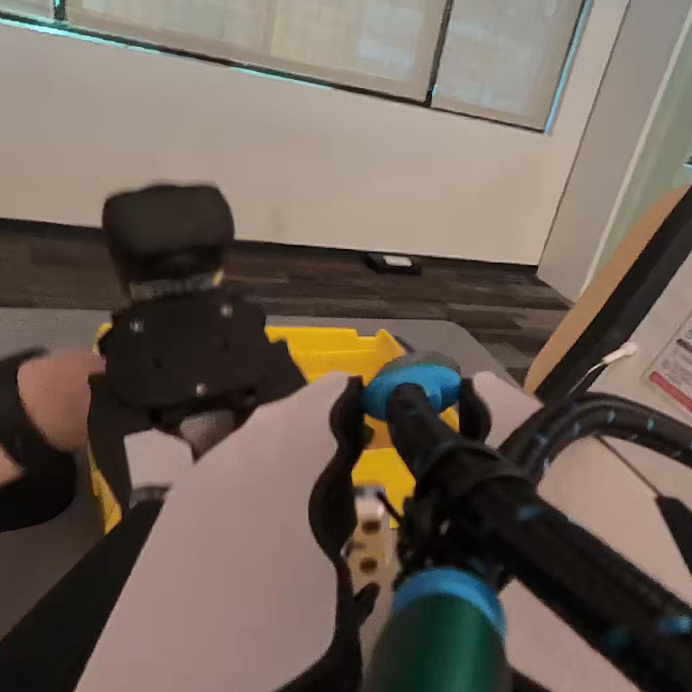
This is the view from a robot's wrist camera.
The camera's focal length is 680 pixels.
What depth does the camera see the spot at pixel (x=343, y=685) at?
6.8 cm

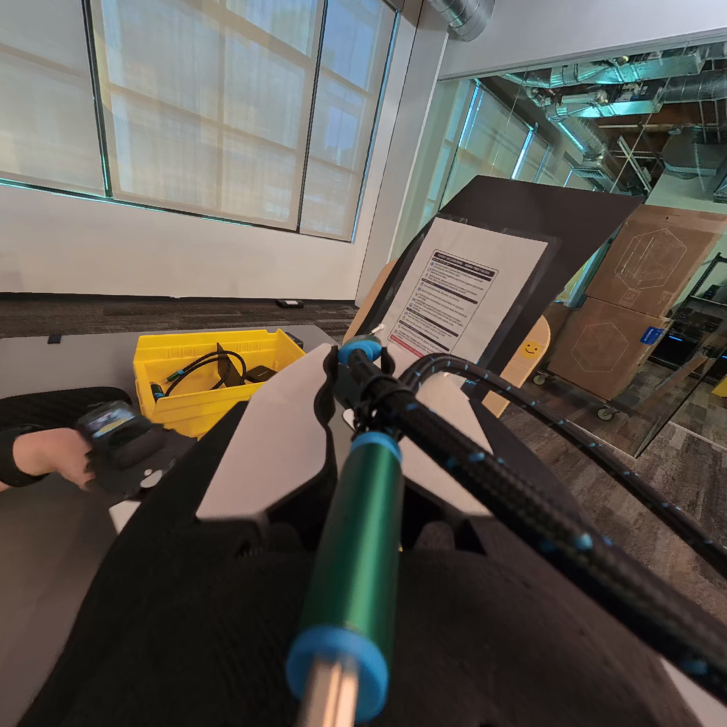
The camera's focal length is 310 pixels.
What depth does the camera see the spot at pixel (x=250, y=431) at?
8.3 cm

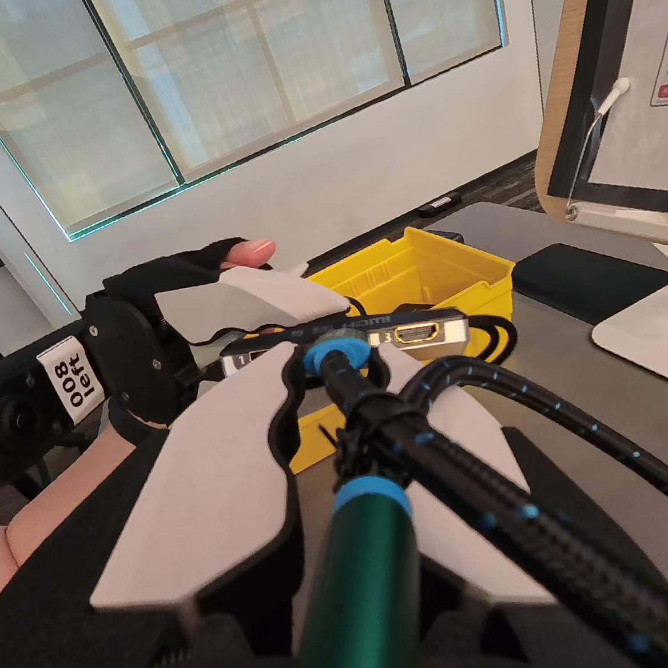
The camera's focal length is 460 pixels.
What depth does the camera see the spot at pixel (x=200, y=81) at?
267.7 cm

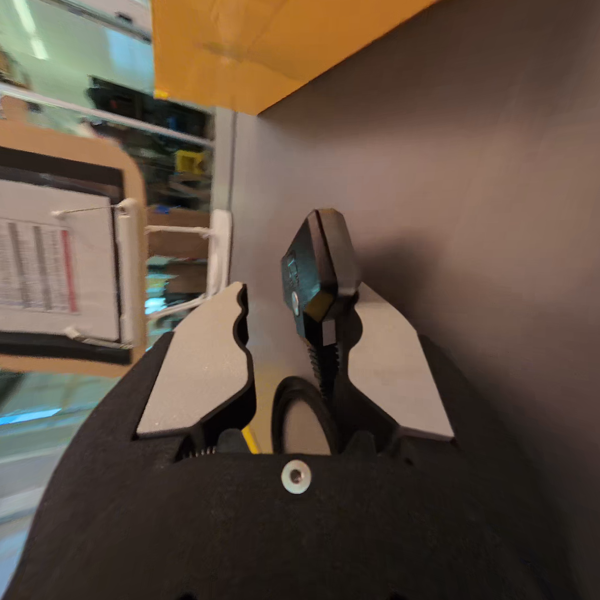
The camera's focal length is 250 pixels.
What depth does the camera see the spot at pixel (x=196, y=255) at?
295.2 cm

